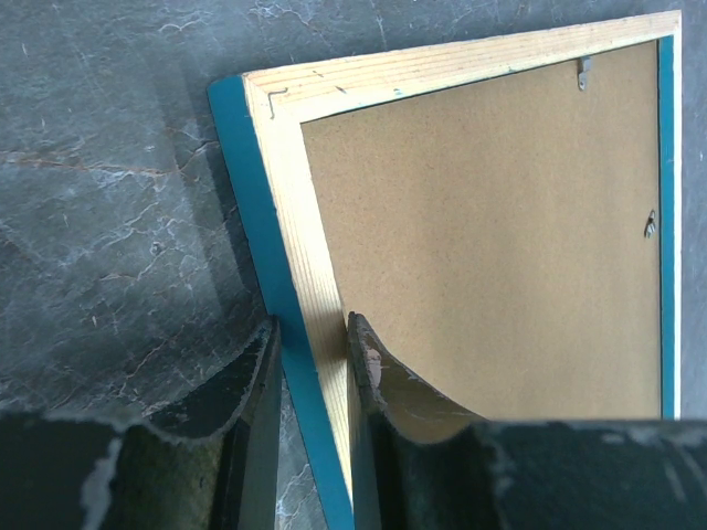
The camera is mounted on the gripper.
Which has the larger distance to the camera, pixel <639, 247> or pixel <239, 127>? Pixel <639, 247>.
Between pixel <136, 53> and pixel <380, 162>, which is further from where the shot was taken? Pixel <380, 162>.
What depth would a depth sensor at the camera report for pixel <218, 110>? 12.7 cm.
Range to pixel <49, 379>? 10.9 cm.
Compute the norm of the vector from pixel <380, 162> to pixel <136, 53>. 8.2 cm.
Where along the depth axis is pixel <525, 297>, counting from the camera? 24.2 cm.
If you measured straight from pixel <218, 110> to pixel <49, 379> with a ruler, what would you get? 8.0 cm.
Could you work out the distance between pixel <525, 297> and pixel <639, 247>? 15.8 cm.
